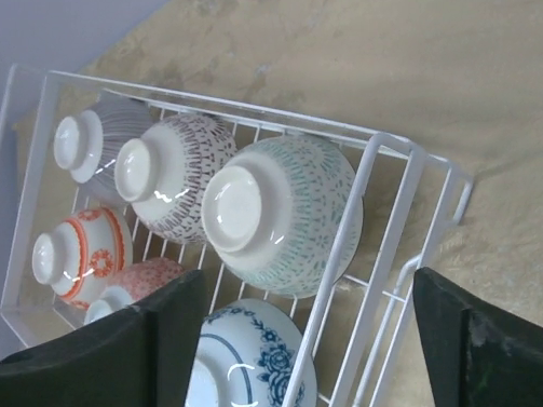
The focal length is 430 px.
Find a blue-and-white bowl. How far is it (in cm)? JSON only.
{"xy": [250, 383], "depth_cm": 26.7}
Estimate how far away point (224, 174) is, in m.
0.259
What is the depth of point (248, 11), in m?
0.407
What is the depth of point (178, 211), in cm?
32.5
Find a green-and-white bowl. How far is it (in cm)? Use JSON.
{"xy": [283, 216], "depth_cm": 24.6}
